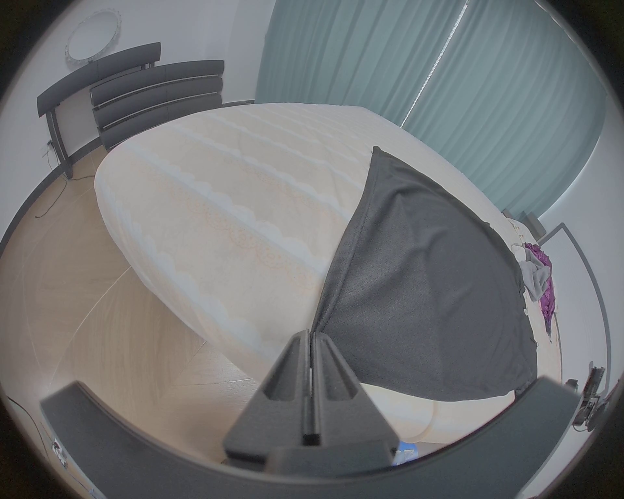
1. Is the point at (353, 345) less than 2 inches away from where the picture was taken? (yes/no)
No
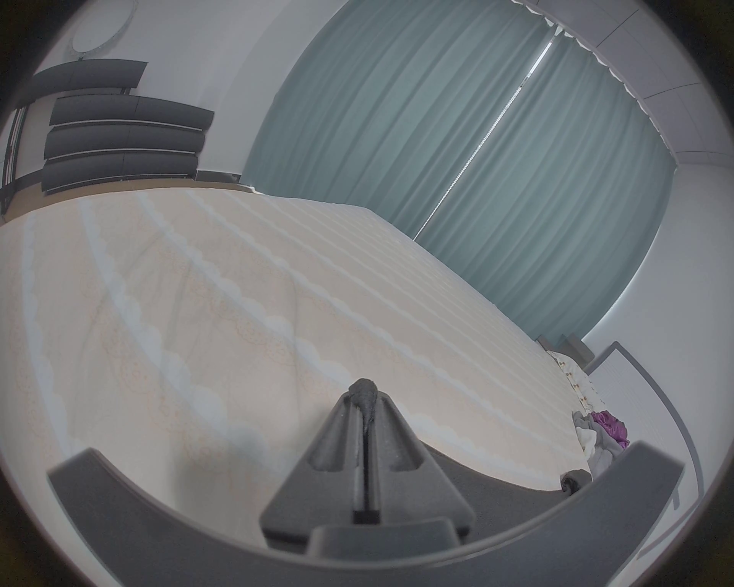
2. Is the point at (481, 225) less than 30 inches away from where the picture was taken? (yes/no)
No
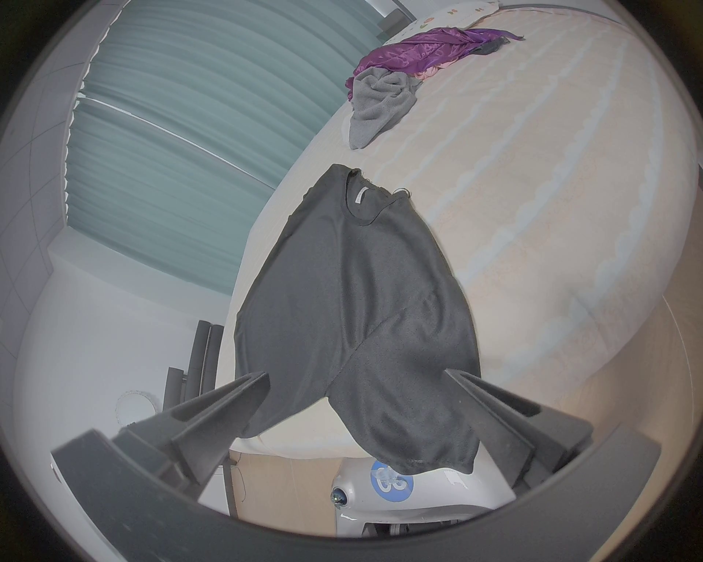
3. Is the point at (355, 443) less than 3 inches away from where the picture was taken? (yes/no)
No
